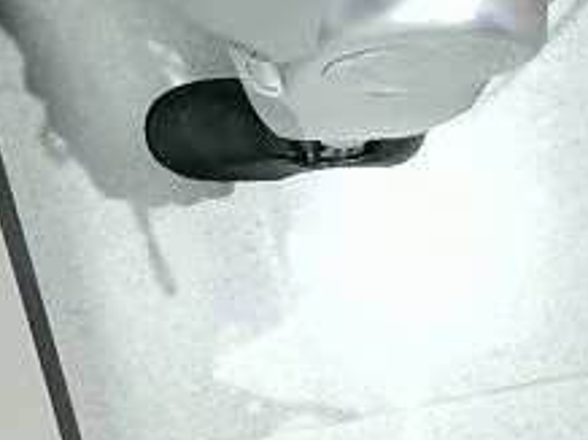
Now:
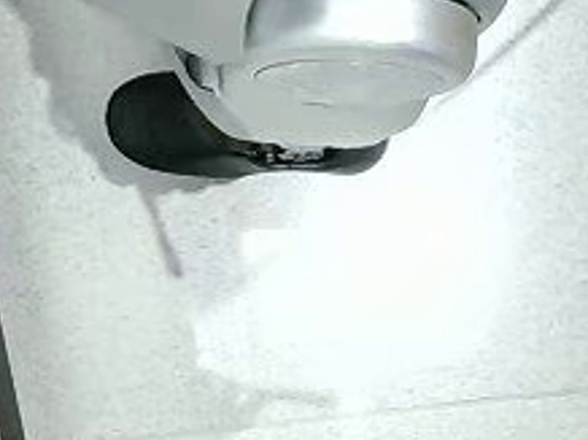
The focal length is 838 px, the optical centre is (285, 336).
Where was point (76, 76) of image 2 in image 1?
[112, 93]
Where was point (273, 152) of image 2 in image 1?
[314, 150]
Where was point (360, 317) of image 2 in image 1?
[409, 308]
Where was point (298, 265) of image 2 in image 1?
[343, 261]
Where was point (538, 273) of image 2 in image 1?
[586, 250]
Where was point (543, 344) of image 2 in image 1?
out of view
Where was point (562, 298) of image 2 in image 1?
out of view
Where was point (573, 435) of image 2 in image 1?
out of view
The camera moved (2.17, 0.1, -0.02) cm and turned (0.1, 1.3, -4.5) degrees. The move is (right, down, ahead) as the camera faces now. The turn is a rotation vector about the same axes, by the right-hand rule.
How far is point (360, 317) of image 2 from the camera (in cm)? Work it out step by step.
Match in image 1: (409, 308)
Lens distortion: small
Corrected for the turn = (409, 308) rotated by (-0.1, -1.3, 4.5) degrees = (391, 319)
Disparity in x = 391 - 360 = 31 px
Pixels from centre = 391 - 285 = 106 px
Depth = (focal length * move right - pixels from centre * move ahead) / disparity = (838 * 2.17 - 106 * (-0.02)) / 31 = (1818.46 - (-2.12)) / 31 = 1820.58 / 31 = 58.7 cm
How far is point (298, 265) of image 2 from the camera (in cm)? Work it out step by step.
Match in image 1: (343, 261)
Lens distortion: small
Corrected for the turn = (343, 261) rotated by (-0.1, -1.3, 4.5) degrees = (330, 267)
Disparity in x = 330 - 298 = 32 px
Pixels from centre = 330 - 285 = 45 px
Depth = (focal length * move right - pixels from centre * move ahead) / disparity = (838 * 2.17 - 45 * (-0.02)) / 32 = (1818.46 - (-0.9)) / 32 = 1819.36 / 32 = 56.9 cm
